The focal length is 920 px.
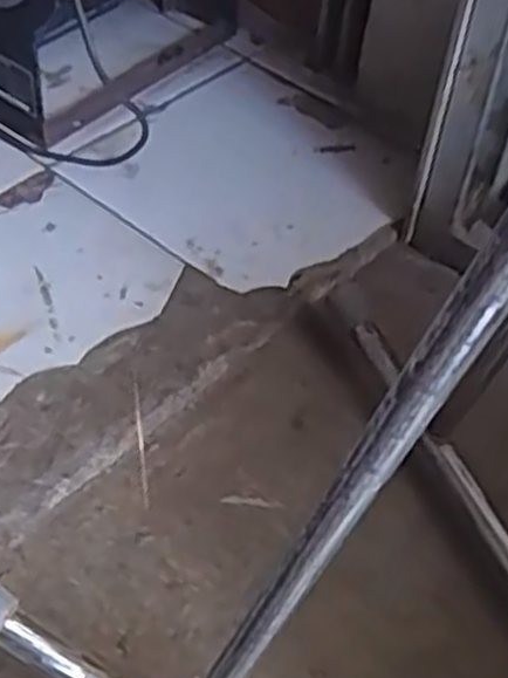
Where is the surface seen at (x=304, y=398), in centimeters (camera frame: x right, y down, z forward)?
(4.1, 4.9, 76.0)

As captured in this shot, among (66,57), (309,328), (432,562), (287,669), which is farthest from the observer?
(66,57)

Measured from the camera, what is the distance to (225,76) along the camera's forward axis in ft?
3.335

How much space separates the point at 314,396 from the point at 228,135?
12.85 inches

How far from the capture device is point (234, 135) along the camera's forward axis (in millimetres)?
954

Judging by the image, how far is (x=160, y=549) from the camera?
0.645 m

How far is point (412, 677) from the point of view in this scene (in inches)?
23.34

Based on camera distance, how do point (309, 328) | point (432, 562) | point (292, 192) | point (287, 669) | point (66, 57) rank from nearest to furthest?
1. point (287, 669)
2. point (432, 562)
3. point (309, 328)
4. point (292, 192)
5. point (66, 57)

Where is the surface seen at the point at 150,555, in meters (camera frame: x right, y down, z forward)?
(-0.073, 0.153, 0.642)

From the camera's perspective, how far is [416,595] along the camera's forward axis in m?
0.635

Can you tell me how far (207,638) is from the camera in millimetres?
597

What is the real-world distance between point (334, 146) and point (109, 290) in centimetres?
30.5

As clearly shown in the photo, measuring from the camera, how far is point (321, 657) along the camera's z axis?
599mm

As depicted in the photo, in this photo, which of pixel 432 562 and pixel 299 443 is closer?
pixel 432 562

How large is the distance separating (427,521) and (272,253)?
11.50 inches

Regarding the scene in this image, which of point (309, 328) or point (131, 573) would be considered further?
point (309, 328)

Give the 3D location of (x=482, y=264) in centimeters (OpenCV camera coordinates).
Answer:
(6.2, -2.0, 25.9)

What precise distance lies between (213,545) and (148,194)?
14.69 inches

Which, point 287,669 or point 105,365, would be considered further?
point 105,365

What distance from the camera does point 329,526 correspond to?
0.330 meters

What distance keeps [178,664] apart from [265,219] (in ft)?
1.413

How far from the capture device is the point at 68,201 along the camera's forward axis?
0.866 meters

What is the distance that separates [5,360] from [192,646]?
10.97 inches
